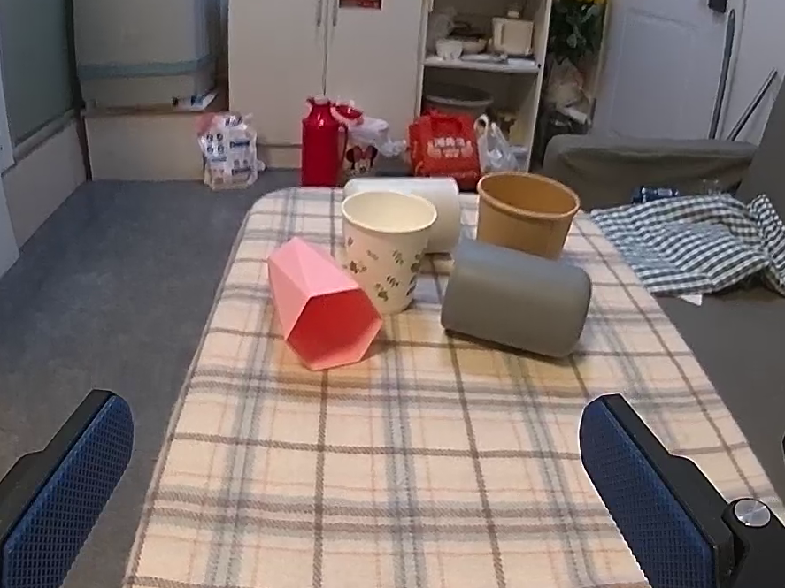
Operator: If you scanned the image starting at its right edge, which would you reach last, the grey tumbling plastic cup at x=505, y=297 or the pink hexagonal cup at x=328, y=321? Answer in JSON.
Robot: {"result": "the pink hexagonal cup"}
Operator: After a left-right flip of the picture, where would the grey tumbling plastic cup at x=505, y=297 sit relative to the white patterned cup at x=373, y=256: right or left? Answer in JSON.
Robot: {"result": "left"}
